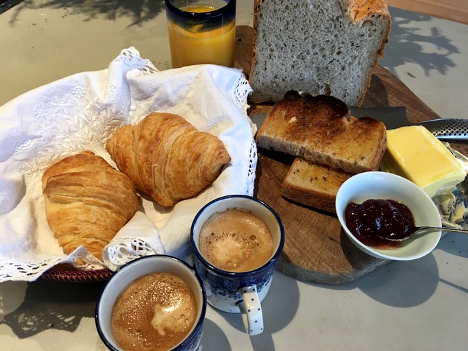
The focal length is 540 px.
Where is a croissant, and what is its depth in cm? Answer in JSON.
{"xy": [167, 156], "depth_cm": 50.0}
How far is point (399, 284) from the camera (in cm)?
49.7
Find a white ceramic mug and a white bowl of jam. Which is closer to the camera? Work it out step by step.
White ceramic mug: at (238, 282), depth ~ 41.7 cm
White bowl of jam: at (387, 216), depth ~ 49.3 cm
Depths: 41.7 < 49.3
Closer: white ceramic mug
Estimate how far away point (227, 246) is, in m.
0.443
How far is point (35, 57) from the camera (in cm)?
71.1
